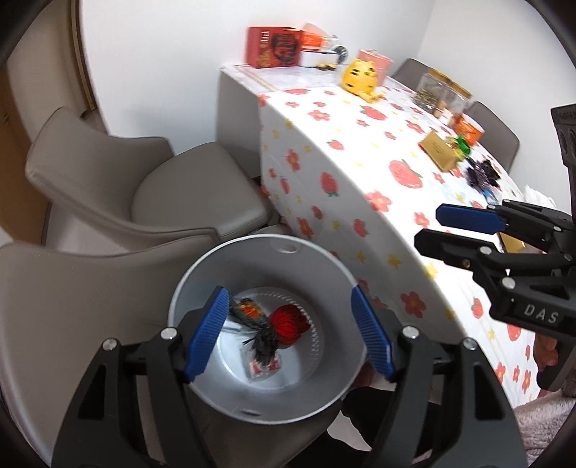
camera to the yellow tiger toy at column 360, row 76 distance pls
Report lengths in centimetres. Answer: 50.1 cm
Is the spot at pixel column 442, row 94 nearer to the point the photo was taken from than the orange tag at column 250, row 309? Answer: no
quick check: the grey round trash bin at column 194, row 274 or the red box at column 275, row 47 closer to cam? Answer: the grey round trash bin
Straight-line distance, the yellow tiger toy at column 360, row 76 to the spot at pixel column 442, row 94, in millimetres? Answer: 353 mm
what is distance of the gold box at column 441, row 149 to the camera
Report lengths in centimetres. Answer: 39.3 cm
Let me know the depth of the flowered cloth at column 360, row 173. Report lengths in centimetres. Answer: 35.0 cm
